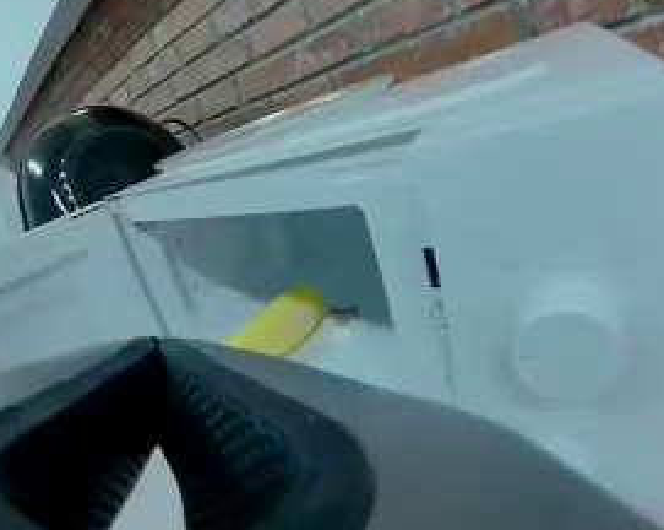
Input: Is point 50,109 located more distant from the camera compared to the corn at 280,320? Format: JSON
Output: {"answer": true}
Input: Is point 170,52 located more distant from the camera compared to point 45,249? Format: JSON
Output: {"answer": true}
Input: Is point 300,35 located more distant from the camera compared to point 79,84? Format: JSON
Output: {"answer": false}
